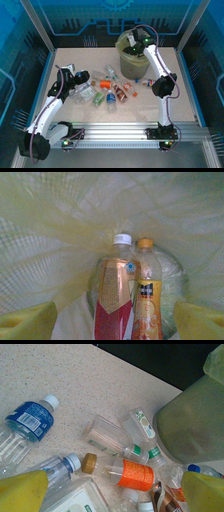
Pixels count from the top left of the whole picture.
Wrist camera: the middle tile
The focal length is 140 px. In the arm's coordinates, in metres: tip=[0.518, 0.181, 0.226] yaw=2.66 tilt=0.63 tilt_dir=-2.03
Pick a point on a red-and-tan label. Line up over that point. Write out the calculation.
Red-and-tan label: pixel (113, 301)
Going straight down, the gripper lands at: (115, 294)
Error right in the picture ≈ -0.003 m
Error up in the picture ≈ -0.009 m
Picture right, in the arm's axes = (cos(yaw), sin(yaw)) = (cos(2.66), sin(2.66)) = (-0.886, 0.463)
Picture up, in the arm's axes = (-sin(yaw), cos(yaw)) = (-0.463, -0.886)
Move = error right × picture right + error up × picture up = -0.003 × (-0.886, 0.463) + (-0.009) × (-0.463, -0.886) = (0.007, 0.007) m
New position = tip + move = (0.518, 0.181) + (0.007, 0.007) = (0.525, 0.188) m
Length of the move = √(0.007² + 0.007²) = 0.010 m
Lined up before the move (within 0.02 m)? 0.010 < 0.02, so yes
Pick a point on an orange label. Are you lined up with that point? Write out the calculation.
Orange label: pixel (148, 305)
Going straight down, the gripper lands at: (115, 294)
Error right in the picture ≈ 0.055 m
Error up in the picture ≈ -0.023 m
Picture right, in the arm's axes = (cos(yaw), sin(yaw)) = (cos(2.66), sin(2.66)) = (-0.886, 0.463)
Picture up, in the arm's axes = (-sin(yaw), cos(yaw)) = (-0.463, -0.886)
Move = error right × picture right + error up × picture up = 0.055 × (-0.886, 0.463) + (-0.023) × (-0.463, -0.886) = (-0.038, 0.046) m
New position = tip + move = (0.518, 0.181) + (-0.038, 0.046) = (0.480, 0.227) m
Length of the move = √((-0.038)² + 0.046²) = 0.060 m
Lined up (within 0.02 m)? 0.060 ≥ 0.02, so no
